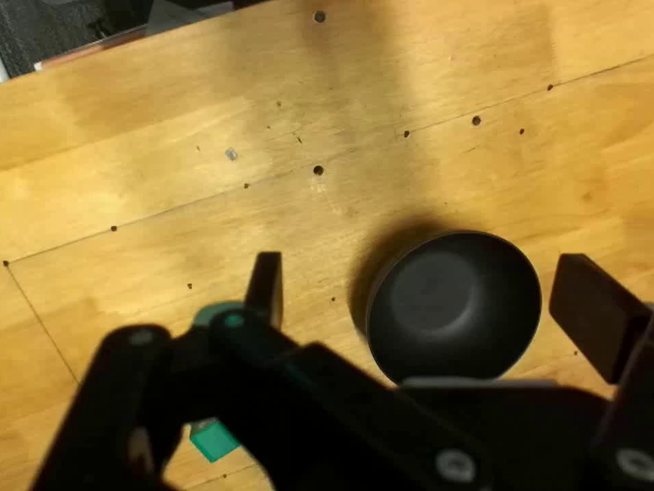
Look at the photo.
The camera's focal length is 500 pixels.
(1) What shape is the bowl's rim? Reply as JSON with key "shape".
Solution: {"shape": "round"}
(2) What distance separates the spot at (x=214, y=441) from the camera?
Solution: Approximately 54.7 centimeters.
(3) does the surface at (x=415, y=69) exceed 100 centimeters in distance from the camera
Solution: No.
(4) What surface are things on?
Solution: They are on a light wooden surface with small dark holes in it.
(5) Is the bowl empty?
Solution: Yes, the bowl is empty.
